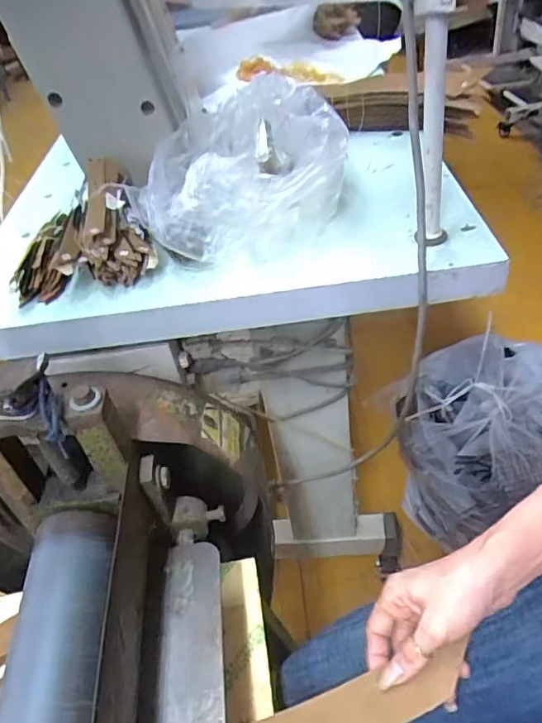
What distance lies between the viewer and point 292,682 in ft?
1.661

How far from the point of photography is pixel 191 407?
0.517 metres

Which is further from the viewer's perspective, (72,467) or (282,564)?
(282,564)

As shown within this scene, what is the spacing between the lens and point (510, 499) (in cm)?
86.9

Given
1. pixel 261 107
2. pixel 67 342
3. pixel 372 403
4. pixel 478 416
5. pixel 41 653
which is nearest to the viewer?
pixel 41 653

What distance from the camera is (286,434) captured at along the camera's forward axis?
795mm

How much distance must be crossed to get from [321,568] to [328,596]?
0.186 feet

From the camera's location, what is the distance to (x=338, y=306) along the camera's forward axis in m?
0.496

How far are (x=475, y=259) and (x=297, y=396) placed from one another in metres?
0.333

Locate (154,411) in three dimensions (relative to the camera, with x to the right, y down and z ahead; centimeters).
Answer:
(-10.4, 4.5, 48.9)

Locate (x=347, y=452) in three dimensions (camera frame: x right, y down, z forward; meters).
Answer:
(0.115, 0.138, 0.824)

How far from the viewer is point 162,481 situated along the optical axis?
48.0cm

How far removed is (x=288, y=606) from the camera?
1.038 metres

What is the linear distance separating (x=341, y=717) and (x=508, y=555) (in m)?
0.170

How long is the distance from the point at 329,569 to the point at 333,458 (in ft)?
1.049

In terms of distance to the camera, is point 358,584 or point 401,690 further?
point 358,584

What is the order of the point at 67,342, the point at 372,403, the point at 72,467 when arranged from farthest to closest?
the point at 372,403 → the point at 67,342 → the point at 72,467

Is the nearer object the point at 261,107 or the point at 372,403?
the point at 261,107

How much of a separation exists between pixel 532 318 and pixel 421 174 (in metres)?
1.279

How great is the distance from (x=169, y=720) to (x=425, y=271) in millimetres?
405

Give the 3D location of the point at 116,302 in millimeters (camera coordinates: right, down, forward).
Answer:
(-148, -57, 526)

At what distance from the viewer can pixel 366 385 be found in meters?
1.576

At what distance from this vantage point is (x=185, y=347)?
1.883ft
